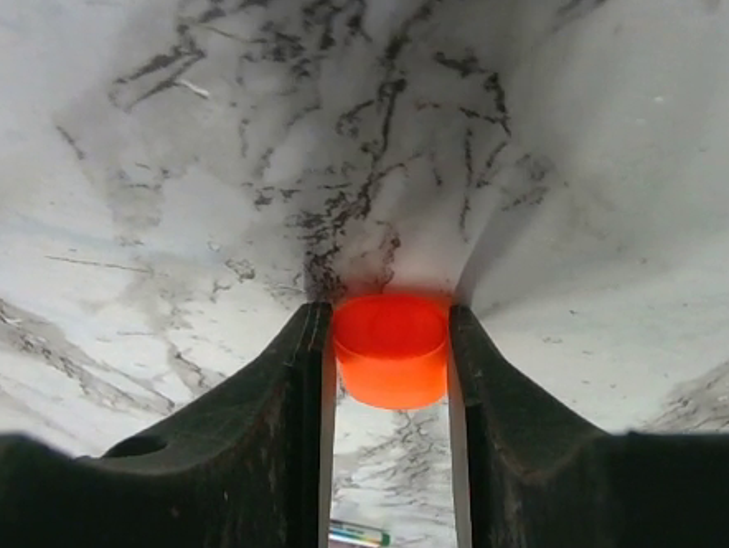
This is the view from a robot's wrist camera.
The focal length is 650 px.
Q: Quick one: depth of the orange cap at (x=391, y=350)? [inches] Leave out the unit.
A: 5.5
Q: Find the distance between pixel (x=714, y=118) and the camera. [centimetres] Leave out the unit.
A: 8.5
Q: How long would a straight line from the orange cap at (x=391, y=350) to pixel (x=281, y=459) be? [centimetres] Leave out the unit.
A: 5.8
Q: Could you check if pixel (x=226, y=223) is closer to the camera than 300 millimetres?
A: yes
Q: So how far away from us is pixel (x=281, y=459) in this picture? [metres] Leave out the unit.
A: 0.084
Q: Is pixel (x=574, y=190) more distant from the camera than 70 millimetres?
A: yes
